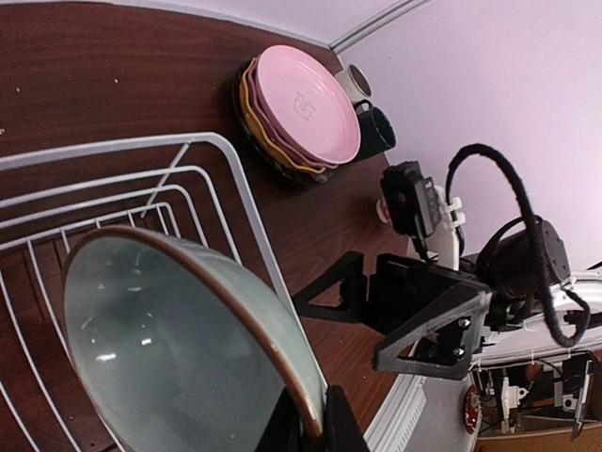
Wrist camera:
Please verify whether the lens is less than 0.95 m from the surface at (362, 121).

Yes

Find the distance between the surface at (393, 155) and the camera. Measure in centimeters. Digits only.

80.1

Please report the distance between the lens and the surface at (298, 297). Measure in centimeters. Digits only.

23.8

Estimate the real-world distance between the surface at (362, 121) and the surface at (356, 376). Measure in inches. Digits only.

17.3

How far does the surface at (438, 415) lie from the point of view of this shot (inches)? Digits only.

24.6

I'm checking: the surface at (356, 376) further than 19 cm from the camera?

Yes

